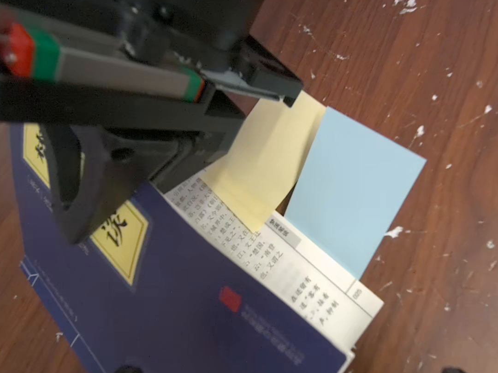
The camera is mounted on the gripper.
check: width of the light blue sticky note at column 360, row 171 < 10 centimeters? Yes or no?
Yes.
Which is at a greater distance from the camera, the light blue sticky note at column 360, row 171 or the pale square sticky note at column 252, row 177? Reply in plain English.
For the light blue sticky note at column 360, row 171 versus the pale square sticky note at column 252, row 177, the deeper object is the pale square sticky note.
